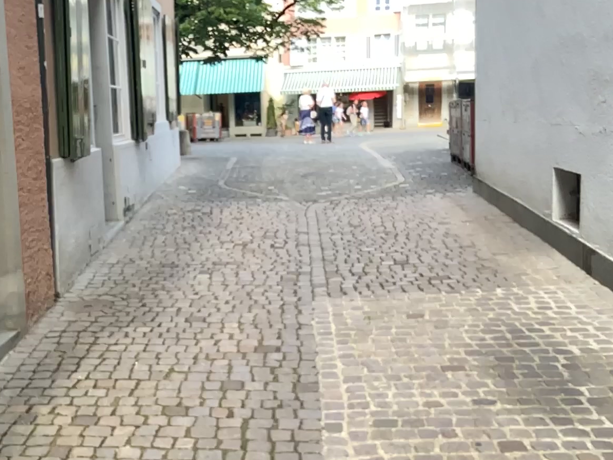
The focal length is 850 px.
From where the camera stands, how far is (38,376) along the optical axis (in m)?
3.81

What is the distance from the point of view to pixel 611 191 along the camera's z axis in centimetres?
507

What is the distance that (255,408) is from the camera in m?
3.52

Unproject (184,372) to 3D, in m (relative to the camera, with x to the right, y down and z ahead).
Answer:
(-0.57, 0.66, 3.91)

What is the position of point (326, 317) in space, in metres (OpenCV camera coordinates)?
(0.11, 0.49, 4.76)

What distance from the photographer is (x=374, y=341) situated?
4.32 metres

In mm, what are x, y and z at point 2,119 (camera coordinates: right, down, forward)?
(-1569, -570, 4257)

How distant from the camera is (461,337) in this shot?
4335 mm

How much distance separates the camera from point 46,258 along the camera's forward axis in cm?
485

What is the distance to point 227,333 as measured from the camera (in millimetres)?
4501

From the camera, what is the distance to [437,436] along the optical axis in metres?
3.23

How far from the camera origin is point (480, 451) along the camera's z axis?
309 cm
